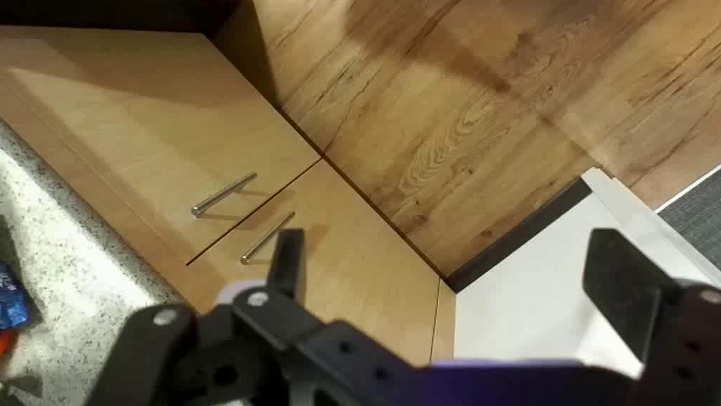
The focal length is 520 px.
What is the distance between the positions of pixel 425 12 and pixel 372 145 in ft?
1.11

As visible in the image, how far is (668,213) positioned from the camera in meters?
1.24

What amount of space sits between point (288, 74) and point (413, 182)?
16.51 inches

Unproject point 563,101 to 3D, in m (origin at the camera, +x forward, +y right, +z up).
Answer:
(1.213, 0.471, 0.235)

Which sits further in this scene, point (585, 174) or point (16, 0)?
point (585, 174)

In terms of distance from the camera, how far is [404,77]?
1268 mm

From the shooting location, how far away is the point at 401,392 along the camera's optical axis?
8.1 cm

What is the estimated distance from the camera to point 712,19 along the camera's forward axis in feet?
3.64

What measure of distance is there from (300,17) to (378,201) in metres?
0.50

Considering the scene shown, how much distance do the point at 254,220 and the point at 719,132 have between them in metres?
1.05

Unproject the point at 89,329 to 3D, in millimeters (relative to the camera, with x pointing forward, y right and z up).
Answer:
(546, -286, -134)

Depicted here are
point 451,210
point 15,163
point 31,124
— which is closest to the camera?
point 15,163

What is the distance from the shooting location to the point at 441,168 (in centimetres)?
130.6

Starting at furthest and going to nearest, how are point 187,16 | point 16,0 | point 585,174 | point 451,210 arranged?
point 451,210 → point 585,174 → point 187,16 → point 16,0

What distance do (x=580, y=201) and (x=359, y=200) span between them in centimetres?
50.4

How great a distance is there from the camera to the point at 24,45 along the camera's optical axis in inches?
27.44

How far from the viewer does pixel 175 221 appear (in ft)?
2.21

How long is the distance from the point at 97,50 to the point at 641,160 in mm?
1154

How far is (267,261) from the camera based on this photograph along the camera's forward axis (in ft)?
2.54

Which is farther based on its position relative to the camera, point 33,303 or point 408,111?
point 408,111

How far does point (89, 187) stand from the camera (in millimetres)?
593

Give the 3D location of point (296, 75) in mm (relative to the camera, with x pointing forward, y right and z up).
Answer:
(1314, -162, 323)

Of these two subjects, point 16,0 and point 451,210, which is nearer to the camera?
point 16,0
